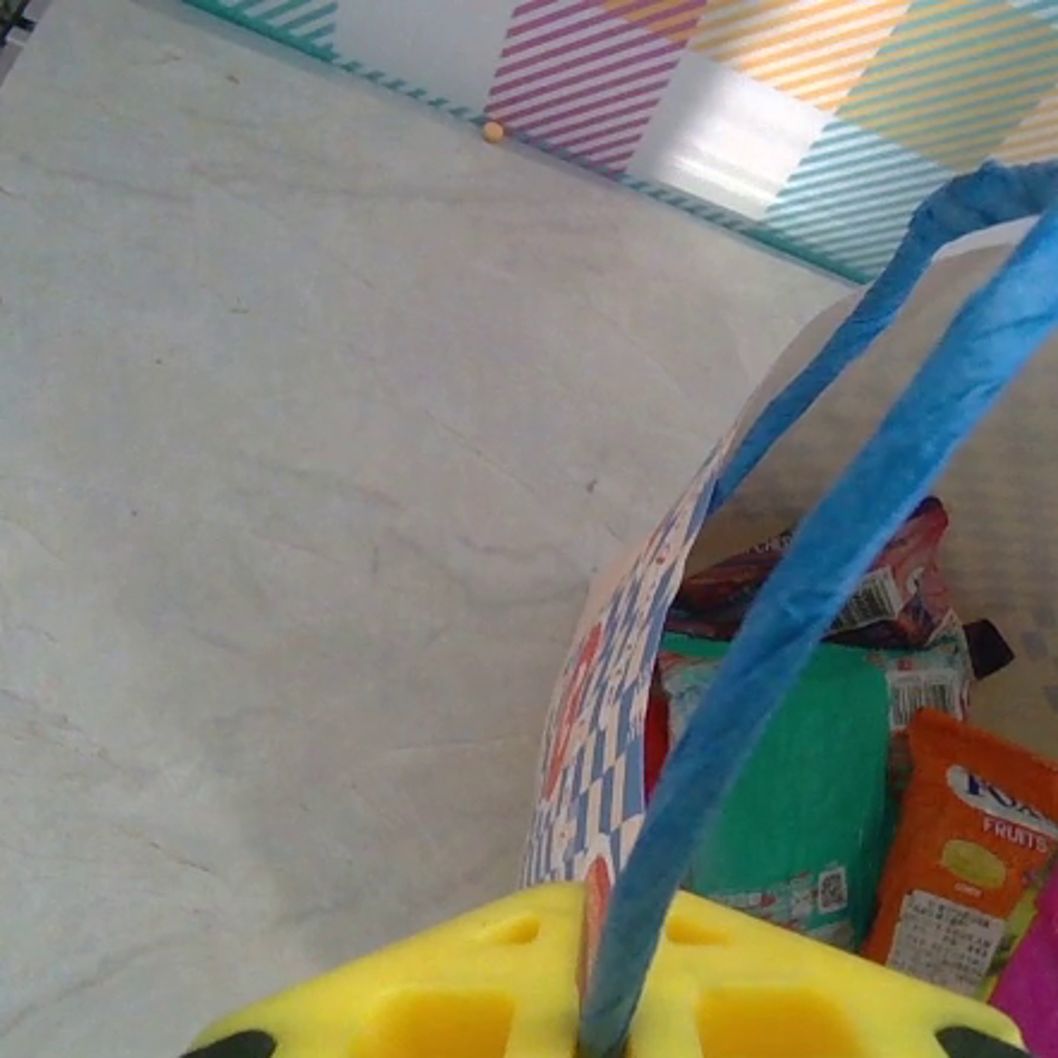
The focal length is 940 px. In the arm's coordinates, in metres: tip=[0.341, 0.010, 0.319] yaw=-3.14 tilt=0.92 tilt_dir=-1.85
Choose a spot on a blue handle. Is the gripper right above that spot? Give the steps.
Blue handle: pixel (1004, 321)
Going straight down, the gripper lands at: (321, 978)
Offset right in the image ≈ -0.003 m
Offset up in the image ≈ 0.025 m
Image right, in the arm's axes = (cos(yaw), sin(yaw)) = (cos(-3.14), sin(-3.14)) = (-1.000, -0.002)
Image up, in the arm's axes = (-sin(yaw), cos(yaw)) = (0.002, -1.000)
Move = offset right * image right + offset up * image up = -0.003 * (-1.000, -0.002) + 0.025 * (0.002, -1.000) = (0.003, -0.025) m
New position = tip + move = (0.341, 0.010) + (0.003, -0.025) = (0.344, -0.015) m
Distance to move = sqrt(0.003^2 + (-0.025)^2) = 0.025 m
Lined up (within 0.02 m)? 0.025 >= 0.02, so no
